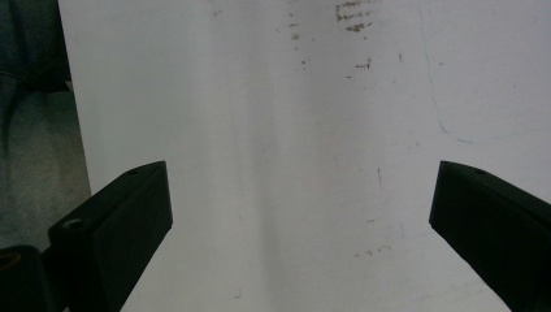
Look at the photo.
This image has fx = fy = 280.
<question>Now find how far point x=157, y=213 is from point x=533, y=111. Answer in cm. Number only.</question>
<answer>33.6</answer>
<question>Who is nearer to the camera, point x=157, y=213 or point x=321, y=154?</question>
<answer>point x=157, y=213</answer>
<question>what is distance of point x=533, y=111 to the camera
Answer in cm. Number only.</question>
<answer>26.4</answer>
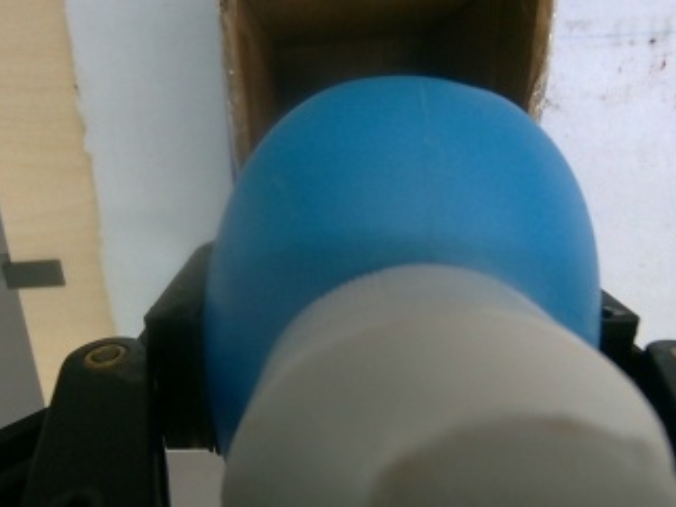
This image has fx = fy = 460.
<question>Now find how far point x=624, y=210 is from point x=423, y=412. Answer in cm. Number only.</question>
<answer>33.6</answer>
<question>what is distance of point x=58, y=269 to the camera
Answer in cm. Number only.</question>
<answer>34.8</answer>
